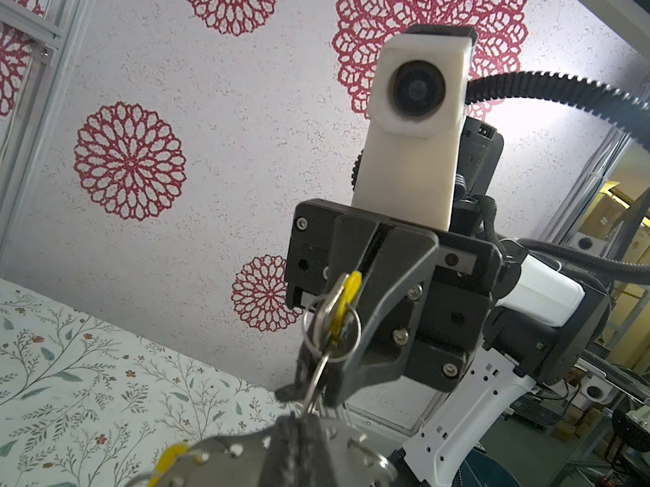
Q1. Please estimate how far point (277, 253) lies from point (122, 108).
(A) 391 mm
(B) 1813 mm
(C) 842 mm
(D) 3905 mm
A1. (A)

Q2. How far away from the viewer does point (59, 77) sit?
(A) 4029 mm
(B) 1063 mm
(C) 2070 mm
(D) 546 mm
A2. (D)

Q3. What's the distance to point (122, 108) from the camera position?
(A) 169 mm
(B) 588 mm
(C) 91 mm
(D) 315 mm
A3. (B)

